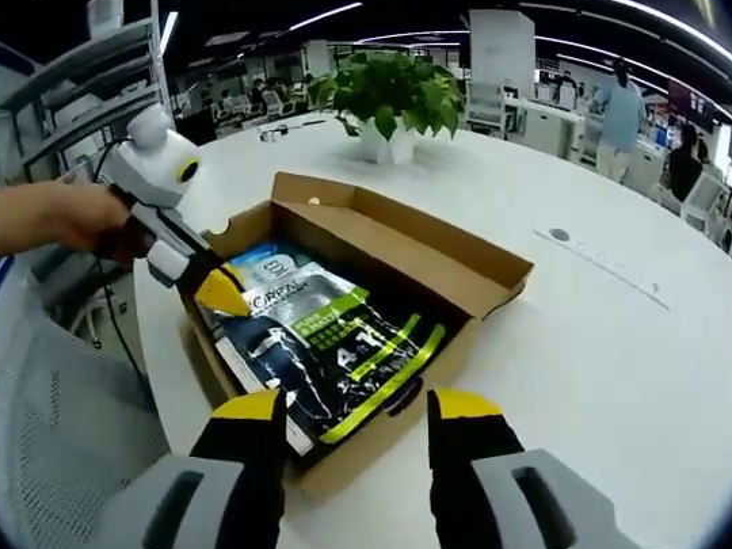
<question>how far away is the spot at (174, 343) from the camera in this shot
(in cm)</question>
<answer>Approx. 28.2 centimetres.</answer>
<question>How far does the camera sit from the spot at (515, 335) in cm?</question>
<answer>Approx. 27.0 centimetres.</answer>
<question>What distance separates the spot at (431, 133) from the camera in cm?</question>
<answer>Approx. 94.6 centimetres.</answer>
